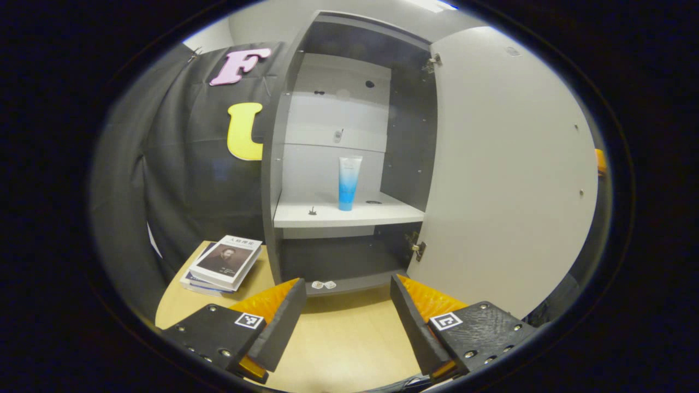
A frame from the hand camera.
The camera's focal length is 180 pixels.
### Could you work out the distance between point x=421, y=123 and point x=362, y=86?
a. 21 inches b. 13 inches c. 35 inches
b

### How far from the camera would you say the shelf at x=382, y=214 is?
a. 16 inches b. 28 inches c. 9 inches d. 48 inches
a

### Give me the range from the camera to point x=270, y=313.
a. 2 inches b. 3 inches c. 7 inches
b

